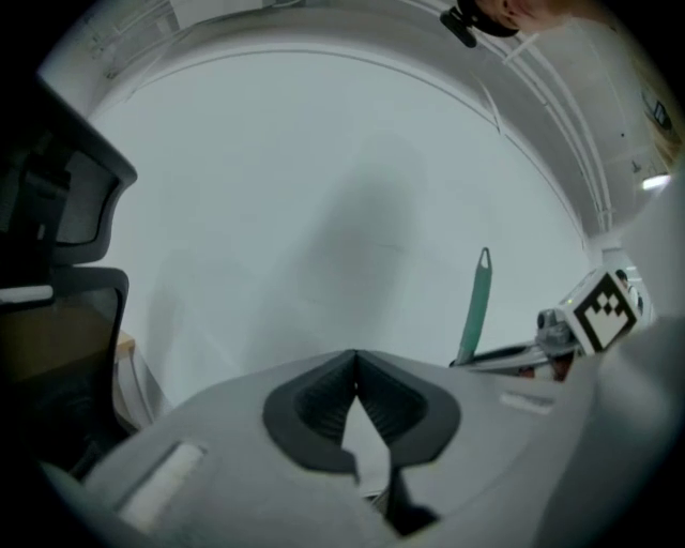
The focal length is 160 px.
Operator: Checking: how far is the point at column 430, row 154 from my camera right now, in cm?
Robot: 43.6 cm
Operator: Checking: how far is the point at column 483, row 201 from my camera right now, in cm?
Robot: 47.5 cm
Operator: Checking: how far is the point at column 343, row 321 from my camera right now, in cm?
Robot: 38.1 cm
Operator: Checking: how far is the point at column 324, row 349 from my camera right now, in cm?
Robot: 37.2 cm
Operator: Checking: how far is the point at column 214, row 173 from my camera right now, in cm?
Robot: 31.3 cm
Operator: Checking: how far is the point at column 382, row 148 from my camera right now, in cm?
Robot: 40.3 cm
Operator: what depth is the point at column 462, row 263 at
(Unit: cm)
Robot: 44.8 cm
